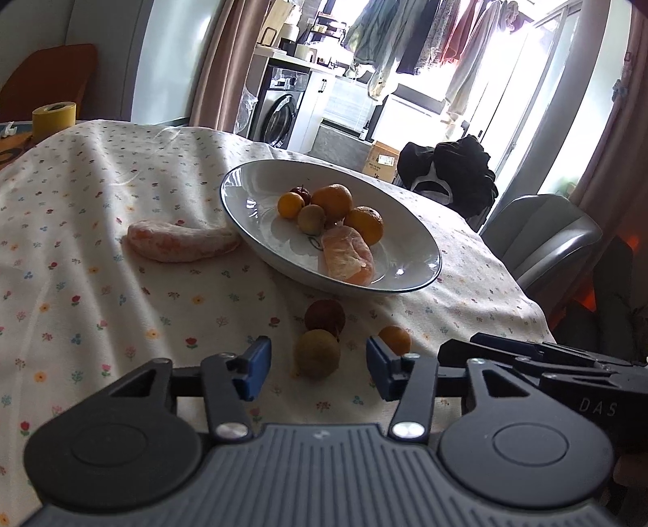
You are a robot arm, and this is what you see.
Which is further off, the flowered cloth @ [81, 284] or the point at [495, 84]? point at [495, 84]
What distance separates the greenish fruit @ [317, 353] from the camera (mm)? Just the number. 159
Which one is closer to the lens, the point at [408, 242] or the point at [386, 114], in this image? point at [408, 242]
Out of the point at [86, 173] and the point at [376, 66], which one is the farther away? point at [376, 66]
